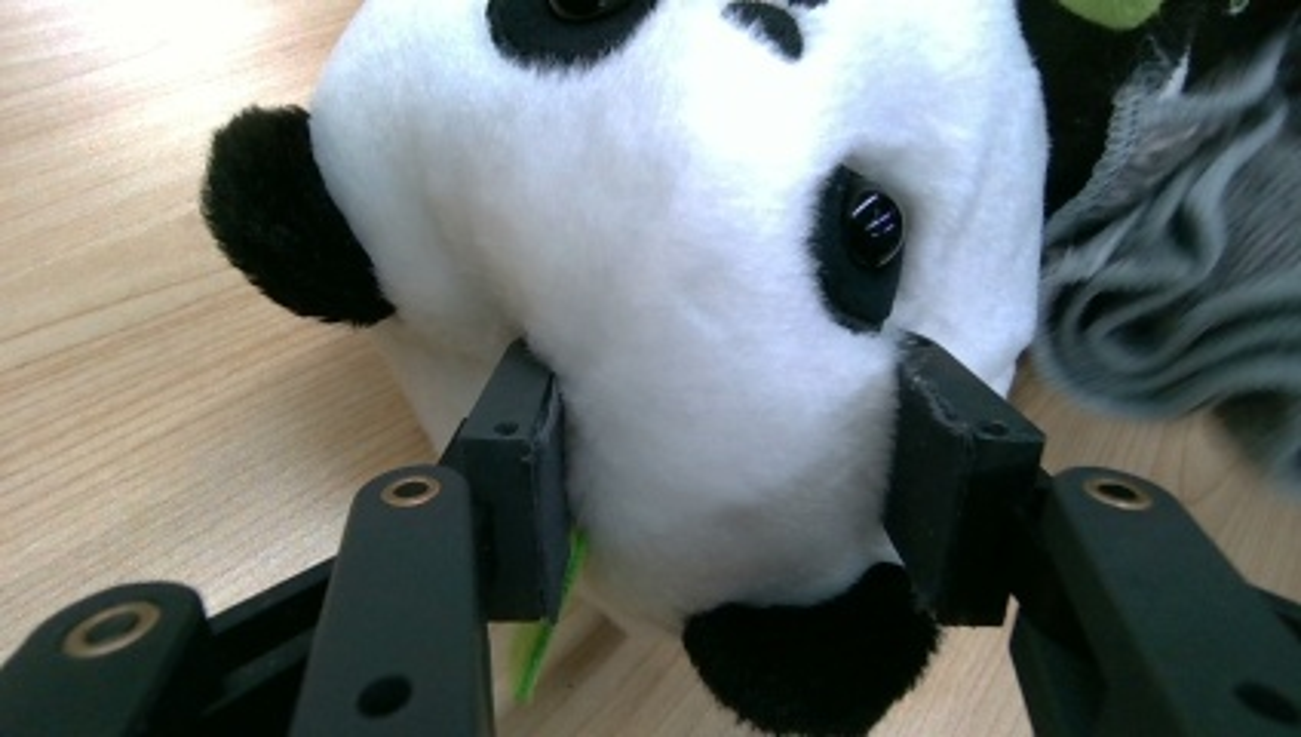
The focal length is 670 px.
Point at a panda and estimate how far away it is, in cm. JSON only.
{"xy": [701, 191], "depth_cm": 7.6}
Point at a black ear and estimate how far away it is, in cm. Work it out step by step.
Position in the image: (277, 222)
Endpoints: (227, 253), (334, 206)
Apparent size = √((334 − 227)² + (253 − 206)²) = 117 px
True size ≈ 1.6 cm
Distance = focal length × true size ÷ apparent size = 670 × 1.6 ÷ 117 = 9.2 cm
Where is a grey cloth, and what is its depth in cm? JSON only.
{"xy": [1139, 299], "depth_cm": 12.9}
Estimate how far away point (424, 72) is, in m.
0.083
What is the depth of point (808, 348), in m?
0.074
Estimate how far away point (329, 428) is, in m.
0.140
